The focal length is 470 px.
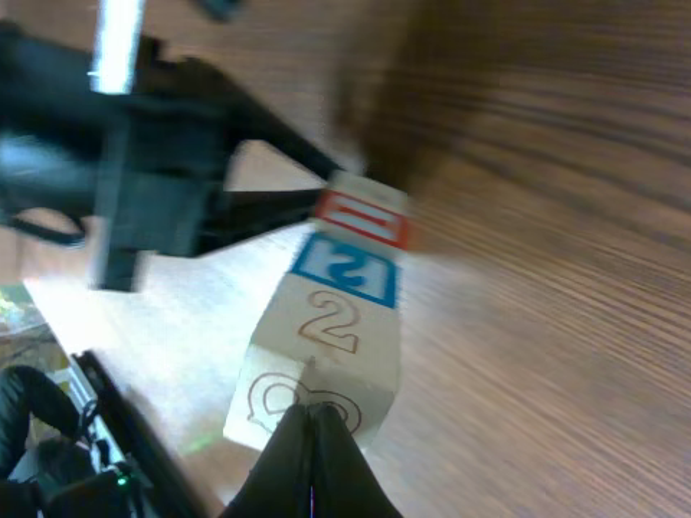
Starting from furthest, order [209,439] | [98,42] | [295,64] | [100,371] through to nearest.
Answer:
[100,371] > [98,42] > [209,439] > [295,64]

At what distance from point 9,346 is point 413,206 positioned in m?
2.446

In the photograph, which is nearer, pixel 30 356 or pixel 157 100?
pixel 157 100

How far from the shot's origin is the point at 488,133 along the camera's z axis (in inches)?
6.67

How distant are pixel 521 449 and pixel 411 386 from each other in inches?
1.95

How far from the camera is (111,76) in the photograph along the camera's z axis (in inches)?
5.02

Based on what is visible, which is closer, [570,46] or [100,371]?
[570,46]

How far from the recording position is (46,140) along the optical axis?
0.442 ft

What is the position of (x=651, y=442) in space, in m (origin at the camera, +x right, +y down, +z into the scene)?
(0.091, 0.055, 0.146)

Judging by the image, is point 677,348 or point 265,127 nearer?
point 677,348

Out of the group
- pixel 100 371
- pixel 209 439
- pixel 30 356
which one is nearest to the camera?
pixel 209 439

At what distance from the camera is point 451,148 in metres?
0.180

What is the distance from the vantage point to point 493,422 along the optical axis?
18.1cm

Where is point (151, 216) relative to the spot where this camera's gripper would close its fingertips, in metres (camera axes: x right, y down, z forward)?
(-0.055, -0.048, 0.051)

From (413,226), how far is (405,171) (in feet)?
0.075

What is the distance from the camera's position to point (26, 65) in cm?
13.3

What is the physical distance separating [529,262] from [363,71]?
0.107m

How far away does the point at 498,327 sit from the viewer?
175 mm

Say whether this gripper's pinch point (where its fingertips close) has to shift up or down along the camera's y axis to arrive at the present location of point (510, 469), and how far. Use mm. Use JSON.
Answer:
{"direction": "down", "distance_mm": 44}

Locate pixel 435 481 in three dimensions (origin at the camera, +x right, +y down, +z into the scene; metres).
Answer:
(0.038, 0.095, 0.202)

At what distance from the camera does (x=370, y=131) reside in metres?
0.205

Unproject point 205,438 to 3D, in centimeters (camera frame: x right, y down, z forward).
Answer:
(-10.6, 13.5, 34.5)

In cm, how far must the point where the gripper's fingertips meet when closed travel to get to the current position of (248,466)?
24.3

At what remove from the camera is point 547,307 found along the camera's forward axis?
16.2 cm

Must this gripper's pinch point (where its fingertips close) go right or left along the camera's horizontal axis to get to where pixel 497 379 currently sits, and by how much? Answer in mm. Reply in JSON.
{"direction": "right", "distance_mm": 63}

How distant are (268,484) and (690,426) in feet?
0.438

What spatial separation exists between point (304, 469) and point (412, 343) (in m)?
0.138
